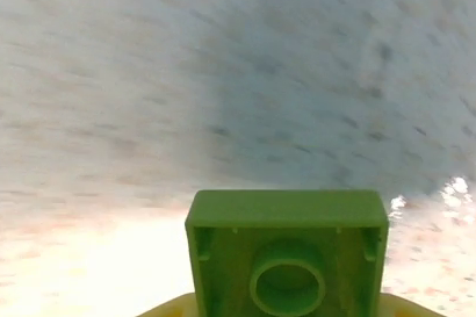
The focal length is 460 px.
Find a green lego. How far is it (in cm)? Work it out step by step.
Location: (288, 263)
Opposite edges: (199, 308), (376, 308)
Span in the image = 376 - 199 = 177 px
Real span ≈ 2.9 cm
Distance from the camera = focal length · real span / span in the image = 460 · 2.9 / 177 = 7.5 cm
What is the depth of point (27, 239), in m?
0.132
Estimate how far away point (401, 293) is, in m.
0.130
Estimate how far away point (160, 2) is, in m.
0.110
